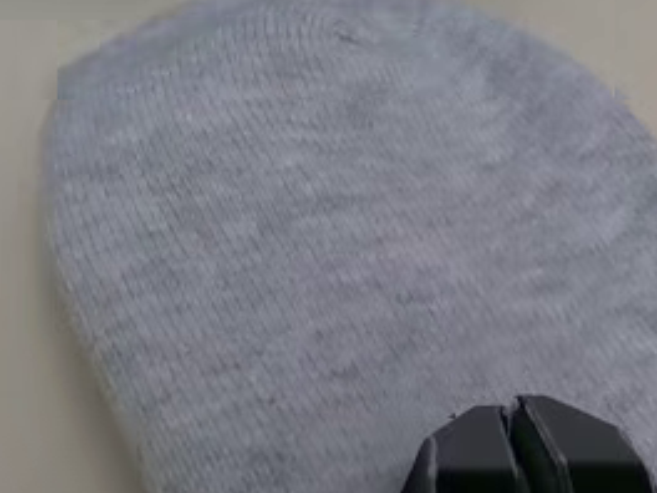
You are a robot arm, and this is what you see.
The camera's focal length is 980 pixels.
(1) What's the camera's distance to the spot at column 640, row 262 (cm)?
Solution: Around 11.3 cm.
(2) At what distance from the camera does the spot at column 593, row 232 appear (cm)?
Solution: Depth: 11.7 cm.
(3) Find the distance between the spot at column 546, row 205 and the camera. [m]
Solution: About 0.120 m from the camera.
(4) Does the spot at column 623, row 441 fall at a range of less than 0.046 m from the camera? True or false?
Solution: false
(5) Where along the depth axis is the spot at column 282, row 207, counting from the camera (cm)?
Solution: The camera is 11.5 cm from the spot at column 282, row 207.
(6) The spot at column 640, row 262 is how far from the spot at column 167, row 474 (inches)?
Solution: Around 2.3 in, point to point.
